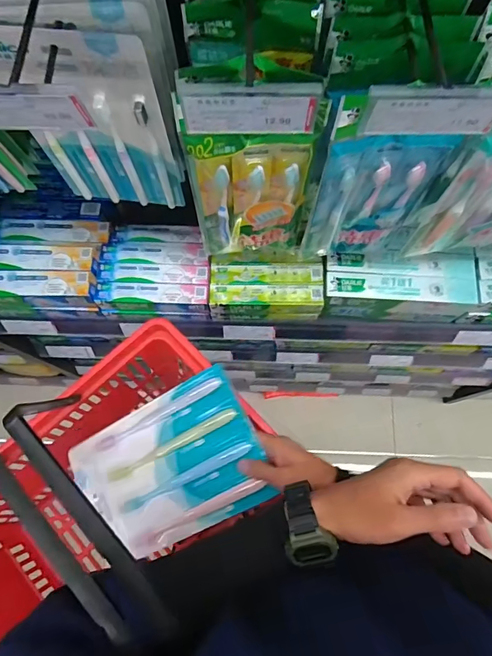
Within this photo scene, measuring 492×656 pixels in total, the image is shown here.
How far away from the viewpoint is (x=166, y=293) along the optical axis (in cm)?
67.7

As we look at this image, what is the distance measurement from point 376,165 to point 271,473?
13.47 inches

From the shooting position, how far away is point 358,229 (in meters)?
0.542

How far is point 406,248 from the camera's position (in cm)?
57.4

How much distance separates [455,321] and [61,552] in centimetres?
67.0

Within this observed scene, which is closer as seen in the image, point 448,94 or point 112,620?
point 448,94

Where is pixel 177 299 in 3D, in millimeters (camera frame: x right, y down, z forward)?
(-111, -47, 676)

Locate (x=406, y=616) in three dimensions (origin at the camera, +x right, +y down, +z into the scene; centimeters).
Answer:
(10.8, 19.4, 28.1)

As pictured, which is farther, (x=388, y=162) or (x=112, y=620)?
(x=388, y=162)

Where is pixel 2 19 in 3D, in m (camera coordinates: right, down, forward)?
(-0.218, -0.276, 0.373)

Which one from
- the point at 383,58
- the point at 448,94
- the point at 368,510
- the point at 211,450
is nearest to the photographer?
the point at 448,94

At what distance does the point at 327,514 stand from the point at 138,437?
0.271 metres

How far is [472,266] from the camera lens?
2.187ft

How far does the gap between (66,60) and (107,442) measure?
0.418 meters

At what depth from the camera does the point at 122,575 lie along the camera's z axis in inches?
14.25

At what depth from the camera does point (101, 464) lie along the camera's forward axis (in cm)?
53.5

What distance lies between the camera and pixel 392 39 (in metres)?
0.364

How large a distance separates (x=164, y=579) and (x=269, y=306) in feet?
1.410

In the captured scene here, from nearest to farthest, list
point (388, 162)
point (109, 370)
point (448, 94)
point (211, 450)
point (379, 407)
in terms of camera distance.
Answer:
point (448, 94) < point (388, 162) < point (211, 450) < point (109, 370) < point (379, 407)

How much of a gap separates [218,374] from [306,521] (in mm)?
198

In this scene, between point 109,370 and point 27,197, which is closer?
point 109,370

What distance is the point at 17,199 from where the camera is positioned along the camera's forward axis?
76.7 centimetres

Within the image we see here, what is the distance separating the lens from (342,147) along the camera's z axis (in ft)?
1.290
